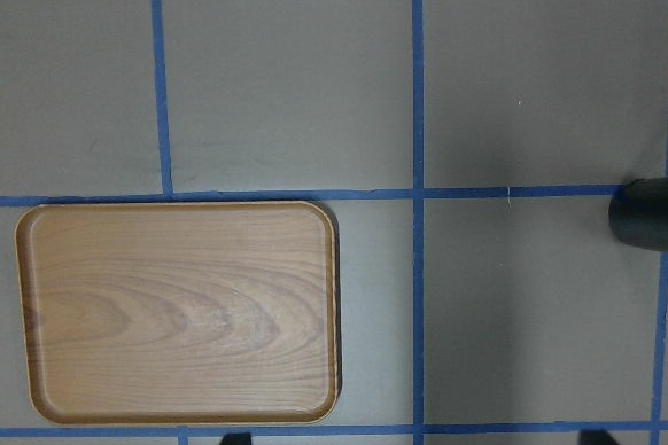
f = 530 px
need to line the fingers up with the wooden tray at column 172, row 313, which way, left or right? left
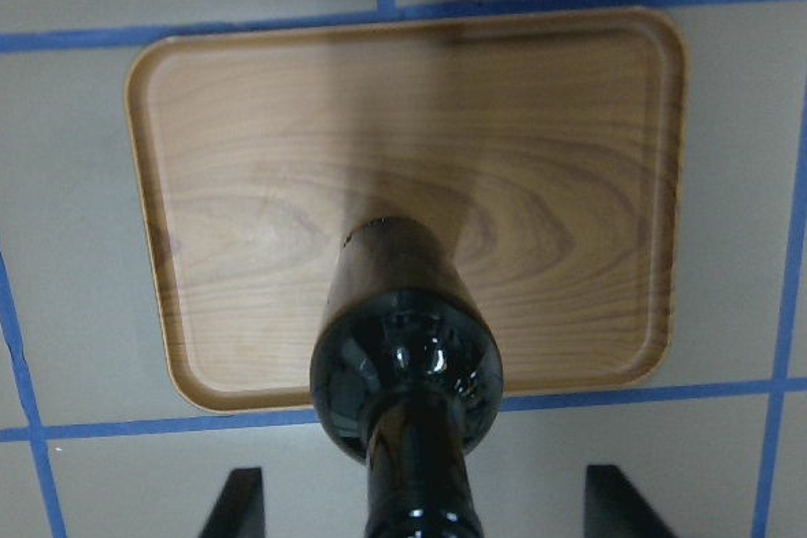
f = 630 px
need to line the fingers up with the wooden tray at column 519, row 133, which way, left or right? right
